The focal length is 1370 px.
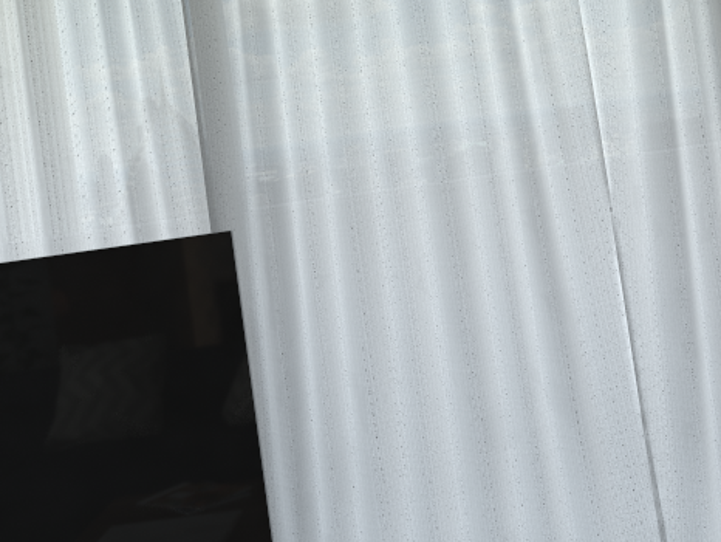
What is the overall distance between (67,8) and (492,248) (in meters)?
1.39

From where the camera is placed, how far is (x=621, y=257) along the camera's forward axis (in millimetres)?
3767

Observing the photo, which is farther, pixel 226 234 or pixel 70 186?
pixel 70 186

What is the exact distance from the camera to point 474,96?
3.76 m

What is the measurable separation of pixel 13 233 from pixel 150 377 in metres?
1.53

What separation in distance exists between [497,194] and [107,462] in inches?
61.3

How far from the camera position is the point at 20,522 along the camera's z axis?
2.60 m

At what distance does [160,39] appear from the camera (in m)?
3.87

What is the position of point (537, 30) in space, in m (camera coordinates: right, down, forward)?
(0.49, -0.66, 3.70)

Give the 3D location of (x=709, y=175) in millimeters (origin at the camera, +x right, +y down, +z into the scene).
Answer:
(953, -256, 3717)

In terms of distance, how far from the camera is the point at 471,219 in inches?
151

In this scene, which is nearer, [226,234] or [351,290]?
[226,234]

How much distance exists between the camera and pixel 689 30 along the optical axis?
3.68m

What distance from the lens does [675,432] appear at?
3.83 meters

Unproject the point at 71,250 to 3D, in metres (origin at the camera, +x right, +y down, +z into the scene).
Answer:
(-0.81, -0.06, 3.91)

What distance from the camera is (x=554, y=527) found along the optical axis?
3.86 m

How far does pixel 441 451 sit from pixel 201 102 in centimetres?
117

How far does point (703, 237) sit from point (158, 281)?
1802 mm

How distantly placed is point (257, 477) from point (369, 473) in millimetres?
1359

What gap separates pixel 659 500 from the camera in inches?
151
